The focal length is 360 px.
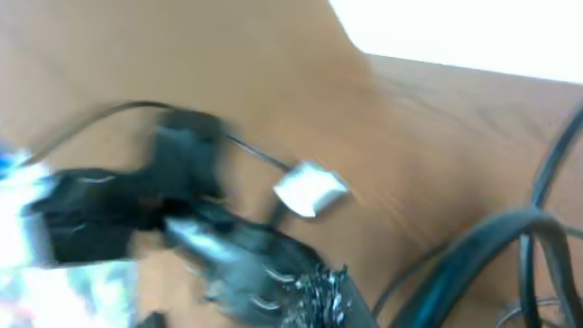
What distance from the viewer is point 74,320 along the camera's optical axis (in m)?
0.97

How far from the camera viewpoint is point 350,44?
0.99 metres

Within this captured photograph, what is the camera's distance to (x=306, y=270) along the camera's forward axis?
254 millimetres

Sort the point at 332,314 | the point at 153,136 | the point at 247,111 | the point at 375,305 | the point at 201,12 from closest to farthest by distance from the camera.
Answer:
the point at 332,314 → the point at 153,136 → the point at 375,305 → the point at 201,12 → the point at 247,111

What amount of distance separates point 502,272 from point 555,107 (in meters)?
0.26

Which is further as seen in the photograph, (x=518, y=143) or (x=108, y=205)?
(x=518, y=143)

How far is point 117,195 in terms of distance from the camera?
0.29 metres

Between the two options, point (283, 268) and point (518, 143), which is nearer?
point (283, 268)

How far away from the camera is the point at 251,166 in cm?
86.0

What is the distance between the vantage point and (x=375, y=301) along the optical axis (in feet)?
1.41

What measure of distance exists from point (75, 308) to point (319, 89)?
0.86m

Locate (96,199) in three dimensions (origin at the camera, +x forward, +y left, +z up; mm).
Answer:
(289, 150, -27)

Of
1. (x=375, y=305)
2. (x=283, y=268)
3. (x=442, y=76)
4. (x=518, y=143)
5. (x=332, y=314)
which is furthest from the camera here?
(x=442, y=76)

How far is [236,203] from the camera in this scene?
2.560 ft

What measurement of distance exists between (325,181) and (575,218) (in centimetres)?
28.1

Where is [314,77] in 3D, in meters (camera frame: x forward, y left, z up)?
(0.990, -0.064, 0.235)

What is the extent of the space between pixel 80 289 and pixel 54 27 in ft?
2.08

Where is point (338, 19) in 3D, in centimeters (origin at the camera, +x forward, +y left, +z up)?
(95.9, -12.7, 38.2)

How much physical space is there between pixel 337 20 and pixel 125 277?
89.1 cm

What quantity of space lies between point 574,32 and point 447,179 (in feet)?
0.84

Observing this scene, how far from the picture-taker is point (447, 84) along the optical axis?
25.58 inches

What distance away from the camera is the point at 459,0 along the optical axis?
58.9 centimetres

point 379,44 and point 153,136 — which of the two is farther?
point 379,44
